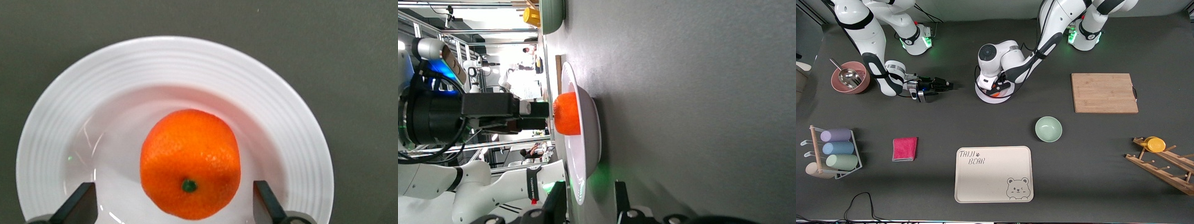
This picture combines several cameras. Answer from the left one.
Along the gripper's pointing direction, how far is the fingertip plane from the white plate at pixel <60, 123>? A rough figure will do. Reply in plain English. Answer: Along the gripper's pointing direction, the white plate at pixel <60, 123> lies ahead of the fingertips by 0.02 m.
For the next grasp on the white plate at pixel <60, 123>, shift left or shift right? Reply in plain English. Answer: Aligning the TCP with the white plate at pixel <60, 123> requires a shift to the left.
